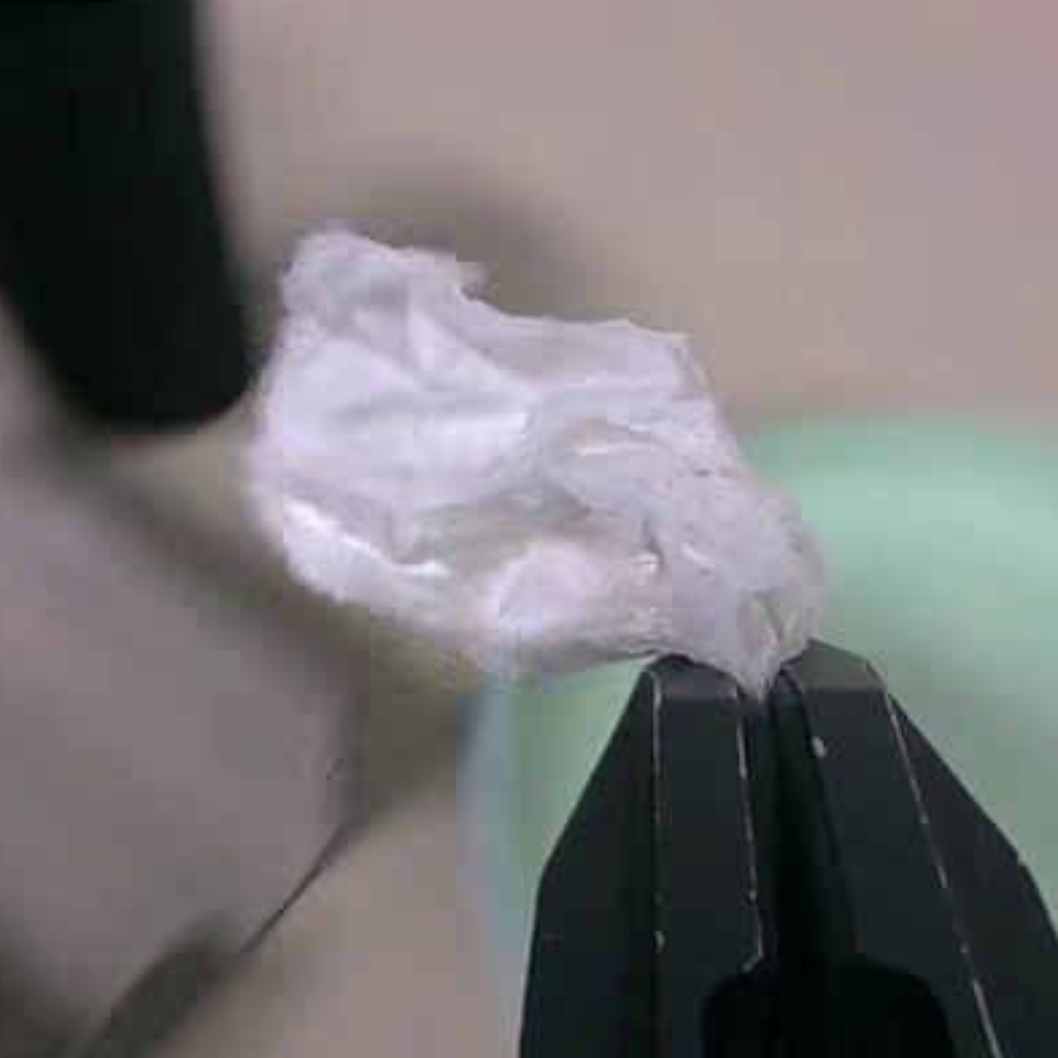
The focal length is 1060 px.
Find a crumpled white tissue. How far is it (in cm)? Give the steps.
Position in the image: (524, 497)
Edges: (257, 391), (820, 587)
Apparent size = √((820 - 257)² + (587 - 391)²) = 596 px
Physical size ≈ 6.3 cm
Depth = focal length · physical size / apparent size = 1060 · 6.3 / 596 = 11.2 cm
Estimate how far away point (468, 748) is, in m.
0.216
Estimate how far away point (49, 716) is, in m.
0.212
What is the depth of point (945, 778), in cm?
7.5
